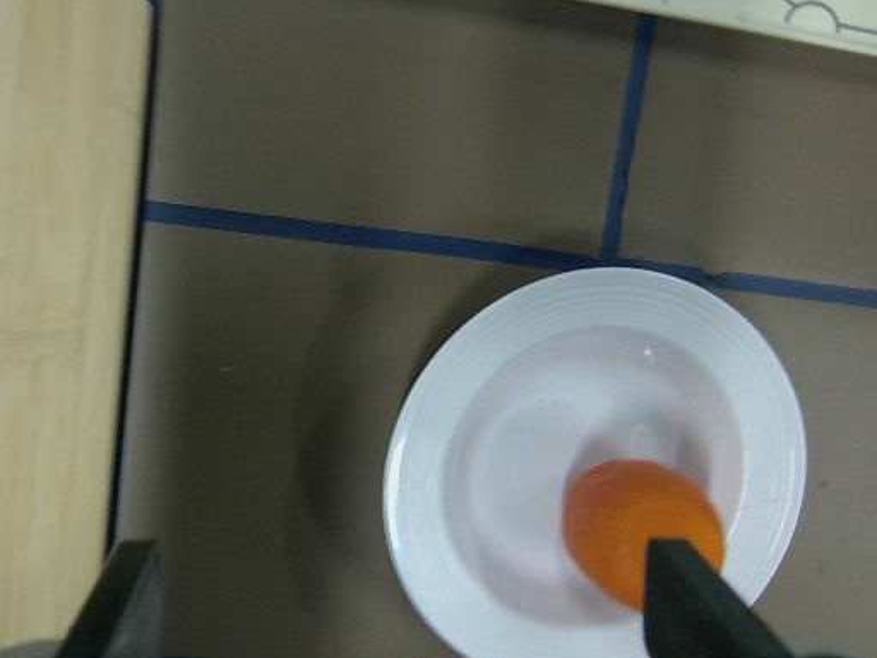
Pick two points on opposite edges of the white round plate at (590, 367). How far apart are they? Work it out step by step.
Actual size ≈ 23.6 cm
Opposite edges: (413, 604), (768, 346)
Size in the image = √((768 − 413)² + (604 − 346)²) = 439 px
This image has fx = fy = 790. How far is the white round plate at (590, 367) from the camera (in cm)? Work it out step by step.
Distance from the camera = focal length × actual size ÷ size in the image = 790 × 23.6 ÷ 439 = 42.5 cm
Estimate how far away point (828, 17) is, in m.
0.426
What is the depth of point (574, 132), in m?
0.427
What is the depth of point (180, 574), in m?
0.442
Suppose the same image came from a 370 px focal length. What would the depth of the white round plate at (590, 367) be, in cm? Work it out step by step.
Distance from the camera = focal length × actual size ÷ size in the image = 370 × 23.6 ÷ 439 = 19.9 cm
